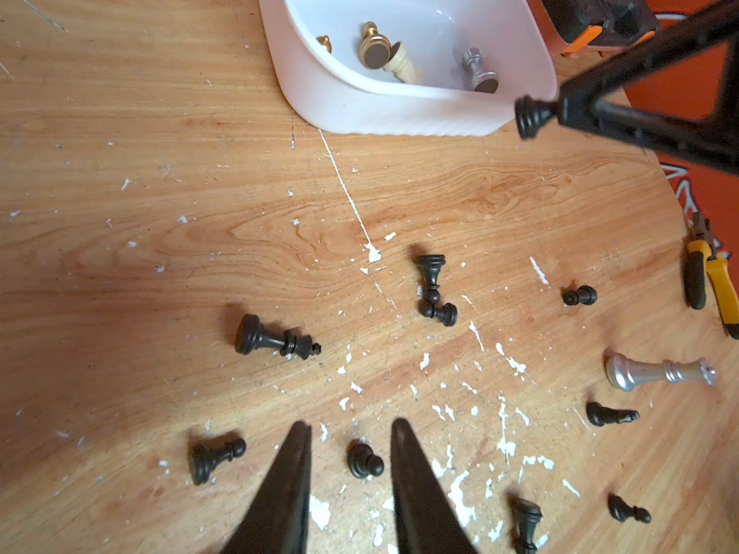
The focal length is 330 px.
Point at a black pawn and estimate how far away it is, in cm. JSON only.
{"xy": [366, 461], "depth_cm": 17.7}
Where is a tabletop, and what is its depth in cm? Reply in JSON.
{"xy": [73, 215], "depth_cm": 16.3}
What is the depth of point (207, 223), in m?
0.190
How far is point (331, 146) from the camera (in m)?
0.244
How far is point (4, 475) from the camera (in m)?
0.129
